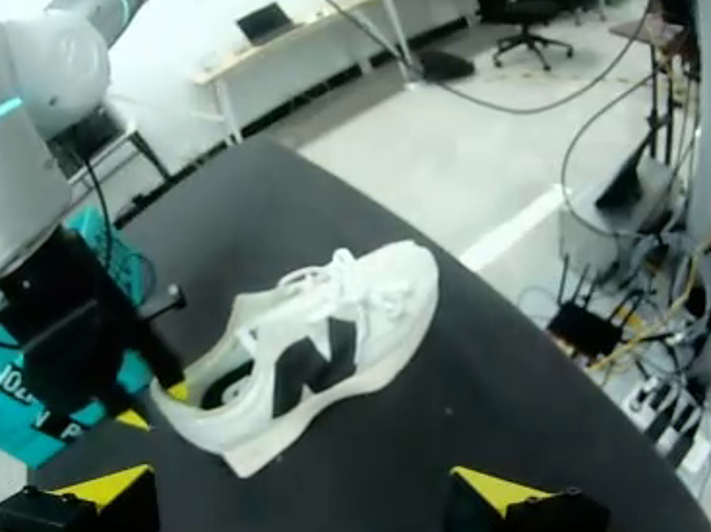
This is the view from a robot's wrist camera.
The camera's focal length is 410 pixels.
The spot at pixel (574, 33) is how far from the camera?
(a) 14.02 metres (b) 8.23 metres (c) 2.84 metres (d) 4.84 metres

c

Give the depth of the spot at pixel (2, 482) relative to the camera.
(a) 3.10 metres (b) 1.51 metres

b

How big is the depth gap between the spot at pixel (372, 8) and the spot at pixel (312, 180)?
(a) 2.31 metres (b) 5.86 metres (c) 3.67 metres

a

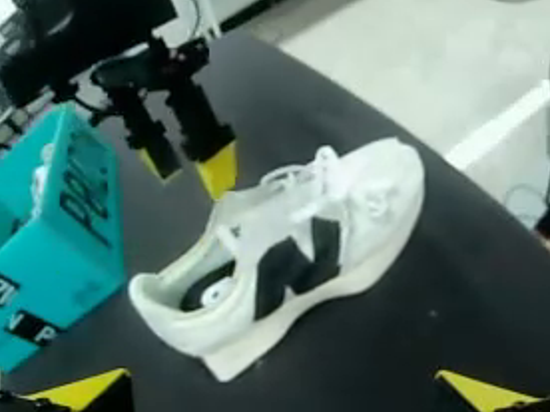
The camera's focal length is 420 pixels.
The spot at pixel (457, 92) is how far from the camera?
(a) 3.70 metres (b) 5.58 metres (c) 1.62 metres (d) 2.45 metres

c

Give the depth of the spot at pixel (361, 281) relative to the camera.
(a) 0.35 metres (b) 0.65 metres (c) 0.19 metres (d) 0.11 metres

a

